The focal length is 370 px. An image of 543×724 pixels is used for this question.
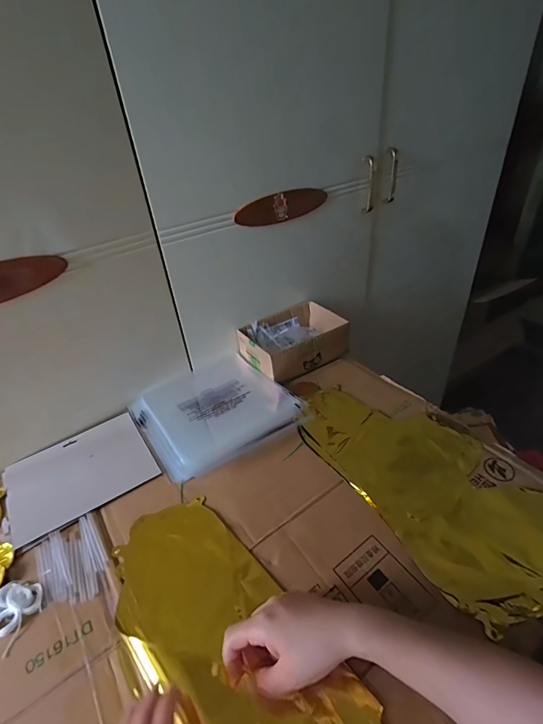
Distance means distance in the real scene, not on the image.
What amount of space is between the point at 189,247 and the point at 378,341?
813mm

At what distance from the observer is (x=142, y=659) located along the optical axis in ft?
1.155

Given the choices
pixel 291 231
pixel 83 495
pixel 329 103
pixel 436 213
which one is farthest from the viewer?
pixel 436 213

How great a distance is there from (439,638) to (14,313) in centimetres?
69.2

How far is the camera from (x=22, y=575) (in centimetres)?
44.2

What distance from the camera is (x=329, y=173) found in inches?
29.05

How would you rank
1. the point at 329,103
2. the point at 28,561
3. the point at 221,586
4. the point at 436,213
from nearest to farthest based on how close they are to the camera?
the point at 221,586, the point at 28,561, the point at 329,103, the point at 436,213

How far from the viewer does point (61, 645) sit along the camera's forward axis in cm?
38.5

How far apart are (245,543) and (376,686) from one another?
186 mm

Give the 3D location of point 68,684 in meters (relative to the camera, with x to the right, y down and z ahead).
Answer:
(-0.194, 0.309, 0.358)

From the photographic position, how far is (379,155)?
748 millimetres

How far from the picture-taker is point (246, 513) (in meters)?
0.489

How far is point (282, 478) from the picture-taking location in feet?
1.748

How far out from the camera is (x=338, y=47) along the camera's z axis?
1.936 ft

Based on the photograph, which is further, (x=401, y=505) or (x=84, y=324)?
(x=84, y=324)

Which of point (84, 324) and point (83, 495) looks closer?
point (83, 495)

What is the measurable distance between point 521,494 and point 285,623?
36.4cm

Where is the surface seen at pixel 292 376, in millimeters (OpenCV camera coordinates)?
(38, 27, 688)

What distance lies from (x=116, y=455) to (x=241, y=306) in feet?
1.220

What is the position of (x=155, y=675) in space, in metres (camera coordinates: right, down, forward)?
(-0.107, 0.289, 0.345)

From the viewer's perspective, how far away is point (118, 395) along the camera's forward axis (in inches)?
27.23

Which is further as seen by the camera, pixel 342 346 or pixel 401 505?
pixel 342 346

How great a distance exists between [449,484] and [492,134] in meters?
0.903
